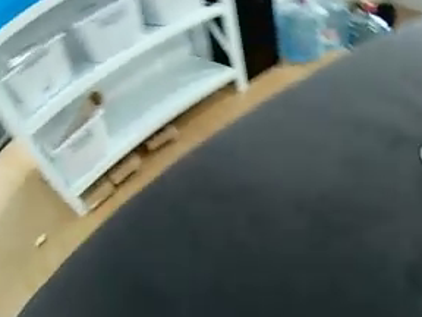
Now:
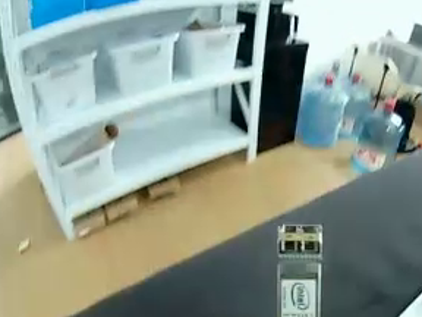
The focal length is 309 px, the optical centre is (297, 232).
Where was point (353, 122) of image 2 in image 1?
[337, 33]
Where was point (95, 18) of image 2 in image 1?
[51, 2]
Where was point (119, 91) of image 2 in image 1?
[94, 60]
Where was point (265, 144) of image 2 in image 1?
[253, 72]
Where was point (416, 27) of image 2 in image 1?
out of view
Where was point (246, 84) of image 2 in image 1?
[219, 19]
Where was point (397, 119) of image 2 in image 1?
[380, 21]
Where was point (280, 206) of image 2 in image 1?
hidden
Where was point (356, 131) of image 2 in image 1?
[342, 41]
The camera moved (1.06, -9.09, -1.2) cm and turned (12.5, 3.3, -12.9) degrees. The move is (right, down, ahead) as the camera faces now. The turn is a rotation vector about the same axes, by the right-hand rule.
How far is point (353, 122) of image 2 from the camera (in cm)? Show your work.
Same point in image 1: (337, 33)
Lens distortion: too large to triangulate
Estimated depth ~ 208.5 cm
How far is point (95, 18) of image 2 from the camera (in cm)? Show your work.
Same point in image 1: (51, 2)
Lens distortion: too large to triangulate
Estimated depth ~ 72.2 cm
